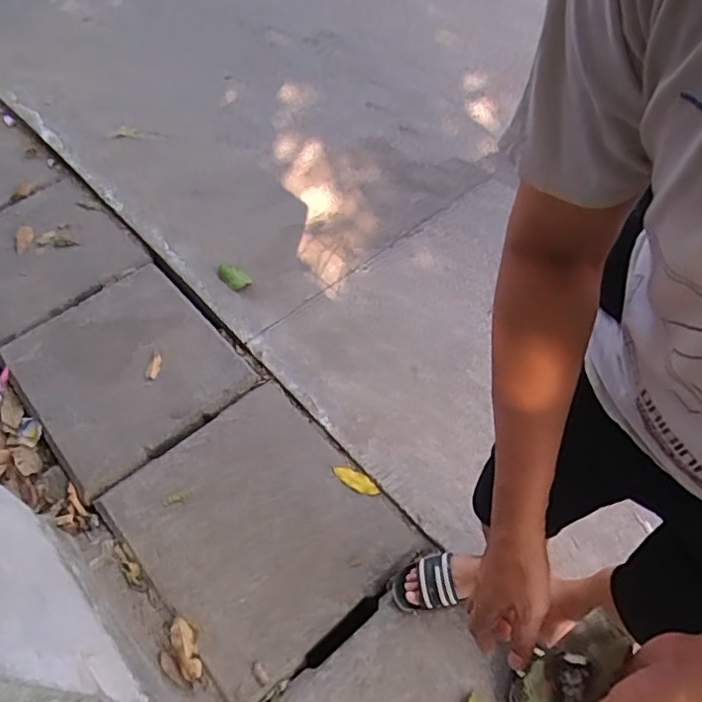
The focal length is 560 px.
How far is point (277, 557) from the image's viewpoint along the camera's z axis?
1235 mm

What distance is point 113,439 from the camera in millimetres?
1413

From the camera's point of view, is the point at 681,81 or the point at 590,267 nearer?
the point at 681,81

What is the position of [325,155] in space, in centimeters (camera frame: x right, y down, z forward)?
(-9.1, -70.6, 200.6)

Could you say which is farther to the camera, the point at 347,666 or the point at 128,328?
the point at 128,328

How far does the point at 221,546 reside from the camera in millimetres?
1250

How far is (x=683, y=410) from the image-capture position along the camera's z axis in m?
0.375

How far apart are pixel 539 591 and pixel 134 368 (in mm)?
1317

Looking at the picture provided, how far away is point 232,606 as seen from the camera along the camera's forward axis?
117.8cm

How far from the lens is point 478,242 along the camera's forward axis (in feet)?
5.737

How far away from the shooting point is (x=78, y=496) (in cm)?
133.7

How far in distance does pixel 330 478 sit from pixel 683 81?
118.8cm

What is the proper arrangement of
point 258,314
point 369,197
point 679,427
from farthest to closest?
point 369,197
point 258,314
point 679,427

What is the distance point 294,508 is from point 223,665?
34.5cm

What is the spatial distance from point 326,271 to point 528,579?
1327 mm

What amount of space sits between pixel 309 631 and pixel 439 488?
16.58 inches

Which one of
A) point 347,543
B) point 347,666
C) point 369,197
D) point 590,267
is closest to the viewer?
point 590,267

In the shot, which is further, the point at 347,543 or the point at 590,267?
the point at 347,543

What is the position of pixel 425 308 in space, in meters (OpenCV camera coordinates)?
(0.218, -0.123, 1.620)

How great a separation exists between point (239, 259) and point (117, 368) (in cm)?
48.0

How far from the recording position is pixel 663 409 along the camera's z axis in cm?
40.0

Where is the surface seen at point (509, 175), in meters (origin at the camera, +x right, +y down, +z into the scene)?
(0.543, -0.601, 1.913)

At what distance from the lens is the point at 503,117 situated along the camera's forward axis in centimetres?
211.8
